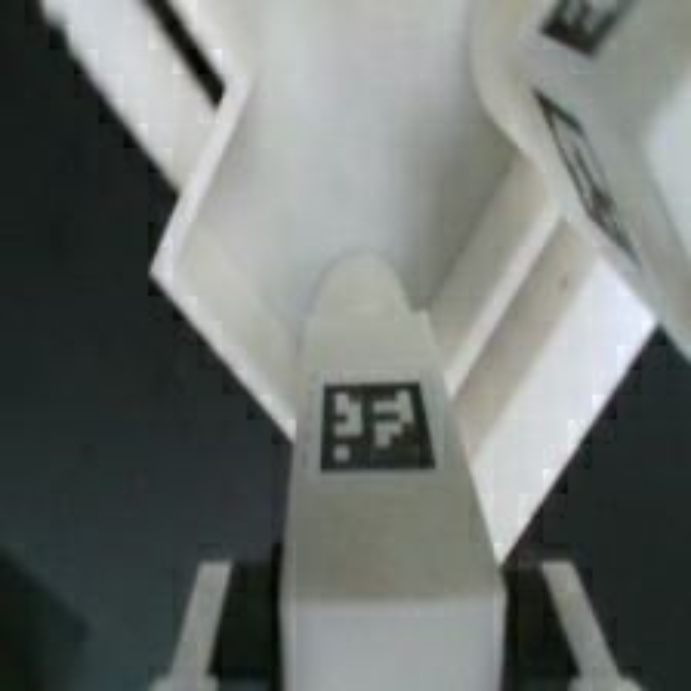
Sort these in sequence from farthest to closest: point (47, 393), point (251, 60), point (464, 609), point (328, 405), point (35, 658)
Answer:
point (35, 658) → point (47, 393) → point (251, 60) → point (328, 405) → point (464, 609)

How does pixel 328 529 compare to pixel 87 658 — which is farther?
pixel 87 658

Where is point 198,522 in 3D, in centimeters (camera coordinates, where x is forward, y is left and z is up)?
(16.6, 5.2, -3.5)

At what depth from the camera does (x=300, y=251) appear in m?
0.144

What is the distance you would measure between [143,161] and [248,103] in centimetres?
3.2

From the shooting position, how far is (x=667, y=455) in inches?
6.76

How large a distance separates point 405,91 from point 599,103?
0.075 metres

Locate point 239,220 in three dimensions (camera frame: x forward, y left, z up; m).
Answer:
(0.141, 0.032, 0.019)

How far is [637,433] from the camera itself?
0.555 feet

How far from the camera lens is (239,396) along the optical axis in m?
0.157

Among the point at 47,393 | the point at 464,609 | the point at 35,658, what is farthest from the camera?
the point at 35,658

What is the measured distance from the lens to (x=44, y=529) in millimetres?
164

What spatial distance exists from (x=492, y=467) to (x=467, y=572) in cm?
7.1

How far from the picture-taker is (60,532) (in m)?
0.164

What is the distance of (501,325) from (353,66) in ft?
0.187

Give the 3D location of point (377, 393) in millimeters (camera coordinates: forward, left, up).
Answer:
(90, -5, -6)

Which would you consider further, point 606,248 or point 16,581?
point 16,581

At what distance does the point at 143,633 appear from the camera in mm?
176

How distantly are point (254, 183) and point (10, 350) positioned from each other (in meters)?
0.081

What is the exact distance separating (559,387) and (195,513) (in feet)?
0.383

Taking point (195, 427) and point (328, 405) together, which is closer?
point (328, 405)

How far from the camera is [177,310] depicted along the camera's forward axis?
14.9 cm

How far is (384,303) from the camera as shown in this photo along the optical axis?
0.136 metres
